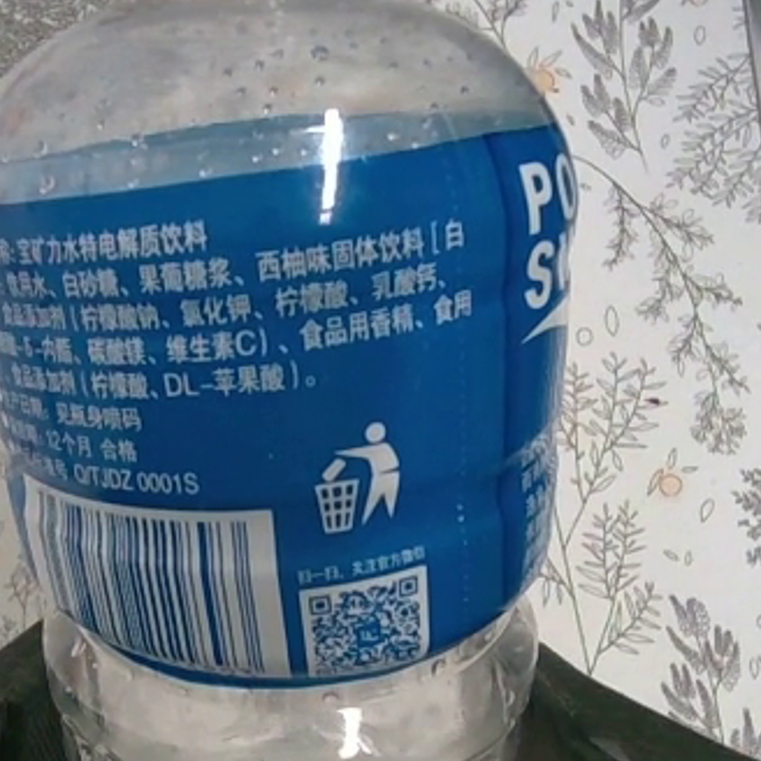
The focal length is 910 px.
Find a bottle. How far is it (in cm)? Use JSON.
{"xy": [265, 212], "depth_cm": 6.6}
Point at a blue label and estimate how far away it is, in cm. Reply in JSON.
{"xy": [274, 388], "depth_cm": 7.1}
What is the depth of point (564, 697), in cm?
10.2
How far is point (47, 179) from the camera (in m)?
0.072
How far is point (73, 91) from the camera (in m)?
0.076
